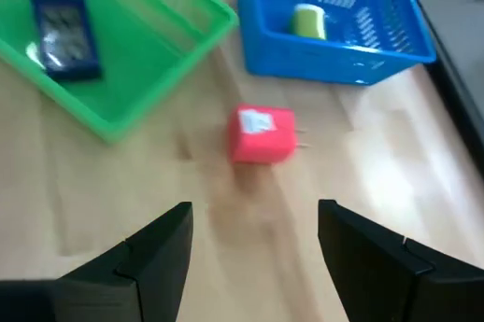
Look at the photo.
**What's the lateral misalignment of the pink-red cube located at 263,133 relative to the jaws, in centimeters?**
Right 0.9cm

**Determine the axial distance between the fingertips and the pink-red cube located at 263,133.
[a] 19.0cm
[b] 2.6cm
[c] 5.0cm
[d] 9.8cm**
[d] 9.8cm

